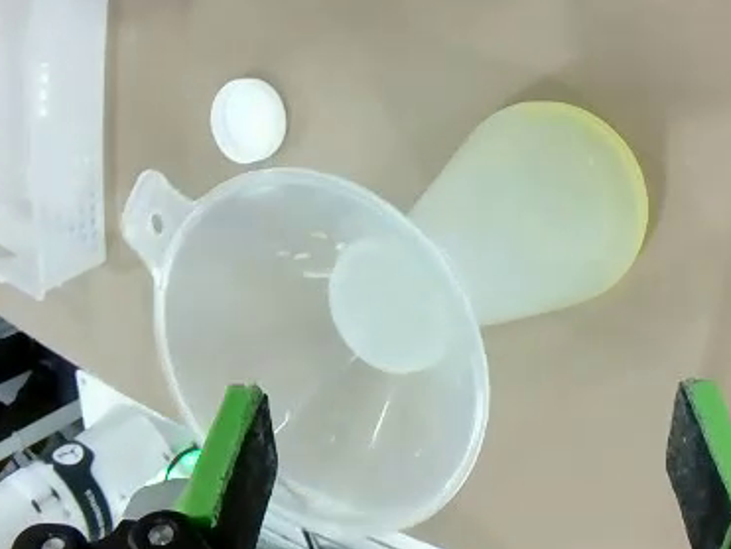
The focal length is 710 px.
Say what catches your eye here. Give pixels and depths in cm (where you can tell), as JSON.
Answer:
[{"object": "flask", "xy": [532, 207]}, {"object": "funnel", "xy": [308, 315], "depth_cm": 22.9}]

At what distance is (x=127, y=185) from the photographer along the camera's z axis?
538 millimetres

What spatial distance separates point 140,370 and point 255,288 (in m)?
0.424

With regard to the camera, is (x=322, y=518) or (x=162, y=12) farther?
(x=162, y=12)

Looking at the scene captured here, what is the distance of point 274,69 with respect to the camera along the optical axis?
0.429 meters

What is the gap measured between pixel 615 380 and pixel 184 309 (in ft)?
0.831

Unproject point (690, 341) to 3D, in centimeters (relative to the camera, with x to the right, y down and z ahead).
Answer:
(16.4, 3.7, 33.8)

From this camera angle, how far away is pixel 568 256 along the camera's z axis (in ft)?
1.048

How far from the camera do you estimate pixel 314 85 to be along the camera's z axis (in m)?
0.416

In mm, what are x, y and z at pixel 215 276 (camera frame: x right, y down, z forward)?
(-43, 1, 203)

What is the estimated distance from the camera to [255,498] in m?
0.124

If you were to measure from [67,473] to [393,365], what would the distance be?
0.632 m

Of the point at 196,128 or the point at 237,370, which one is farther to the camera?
the point at 196,128

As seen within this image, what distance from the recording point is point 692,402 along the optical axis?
0.385 feet

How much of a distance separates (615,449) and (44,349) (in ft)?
7.350

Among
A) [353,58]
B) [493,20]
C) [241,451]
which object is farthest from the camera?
[353,58]

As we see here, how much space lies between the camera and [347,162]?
1.371ft

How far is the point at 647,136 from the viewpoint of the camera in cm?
32.1
